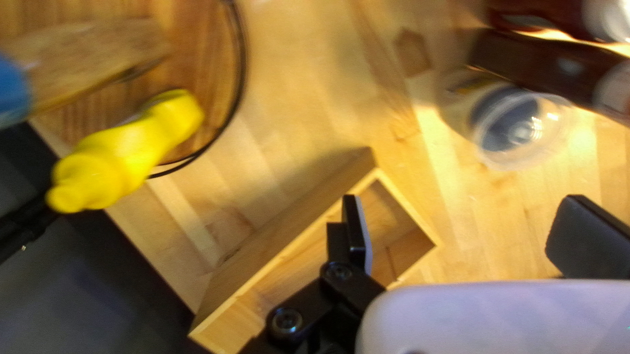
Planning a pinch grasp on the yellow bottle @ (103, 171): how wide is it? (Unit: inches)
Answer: It's about 1.7 inches across.
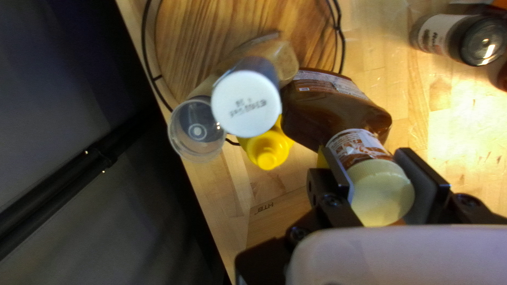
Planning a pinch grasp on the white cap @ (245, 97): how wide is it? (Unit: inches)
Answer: It's about 1.6 inches across.
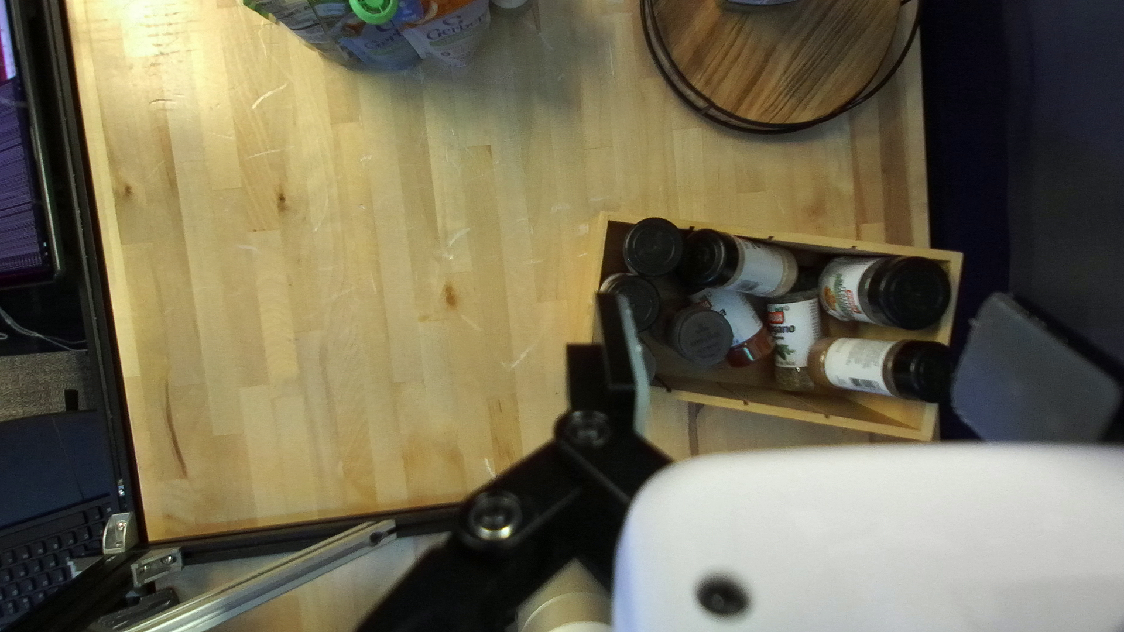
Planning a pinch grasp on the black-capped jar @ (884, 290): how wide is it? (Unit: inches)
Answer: It's about 2.0 inches across.
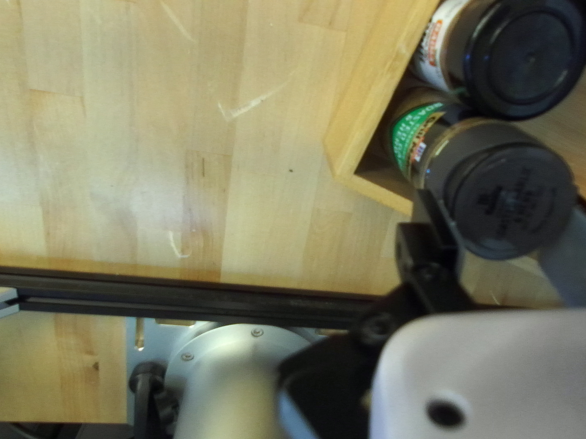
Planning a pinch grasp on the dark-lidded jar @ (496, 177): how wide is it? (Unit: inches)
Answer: It's about 1.4 inches across.
